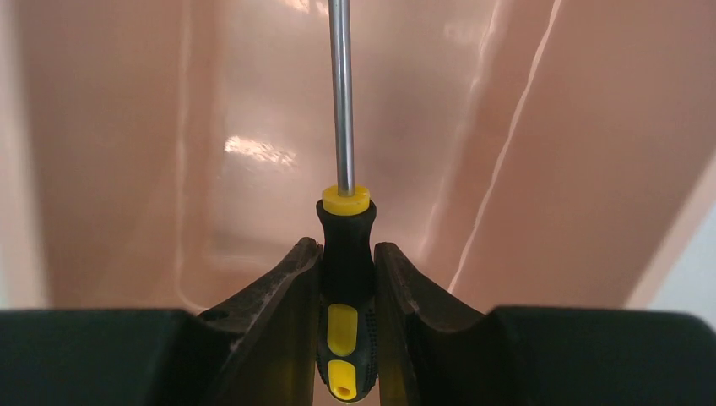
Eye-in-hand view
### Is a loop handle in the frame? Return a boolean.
false

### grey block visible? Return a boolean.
false

### Point to the handle. If it isn't there, say "missing".
345,280

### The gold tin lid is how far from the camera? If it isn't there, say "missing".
missing

